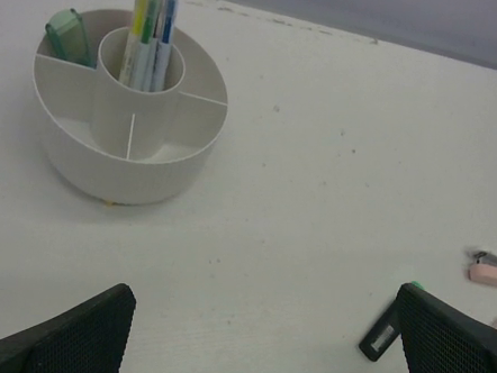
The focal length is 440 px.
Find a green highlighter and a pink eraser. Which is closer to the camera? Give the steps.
Green highlighter: pixel (65, 27), depth ~ 31.6 cm
Pink eraser: pixel (485, 274), depth ~ 52.8 cm
Compare the depths: 31.6 < 52.8
Closer: green highlighter
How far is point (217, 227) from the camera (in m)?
0.428
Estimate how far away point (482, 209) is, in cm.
60.5
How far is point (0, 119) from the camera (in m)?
0.380
